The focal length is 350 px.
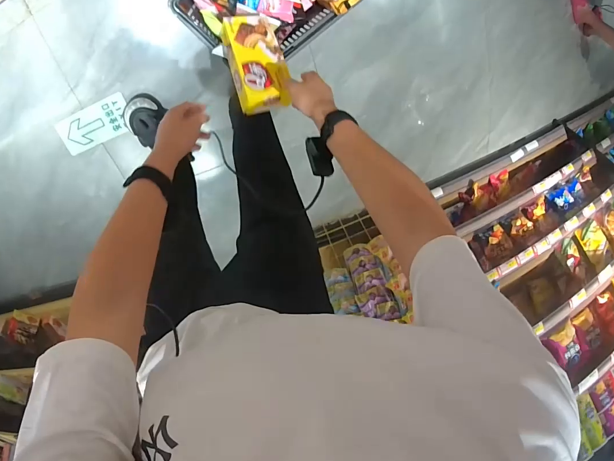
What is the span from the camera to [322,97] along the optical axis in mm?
560

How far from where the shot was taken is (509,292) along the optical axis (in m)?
1.246

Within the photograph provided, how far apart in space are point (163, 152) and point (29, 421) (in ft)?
1.291

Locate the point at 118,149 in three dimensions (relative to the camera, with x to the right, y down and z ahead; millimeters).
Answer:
(-705, -301, 1172)

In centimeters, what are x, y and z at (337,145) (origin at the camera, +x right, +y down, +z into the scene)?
(4.7, -12.1, 50.5)

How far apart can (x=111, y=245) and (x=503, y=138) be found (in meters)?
1.798

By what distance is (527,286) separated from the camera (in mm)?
1281

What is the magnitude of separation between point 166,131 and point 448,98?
1.211 meters

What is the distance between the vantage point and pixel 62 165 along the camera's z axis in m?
1.111

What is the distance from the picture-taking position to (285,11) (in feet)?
2.537

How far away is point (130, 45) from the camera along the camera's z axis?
3.080 feet

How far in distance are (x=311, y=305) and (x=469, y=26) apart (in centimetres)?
124.5

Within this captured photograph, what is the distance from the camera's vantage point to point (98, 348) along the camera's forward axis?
0.256m

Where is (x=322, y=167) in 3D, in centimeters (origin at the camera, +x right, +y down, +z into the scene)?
(2.6, -9.7, 54.8)

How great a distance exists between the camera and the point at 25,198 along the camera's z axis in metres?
1.146

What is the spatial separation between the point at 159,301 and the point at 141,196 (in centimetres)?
28.3

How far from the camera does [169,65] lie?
3.299 feet
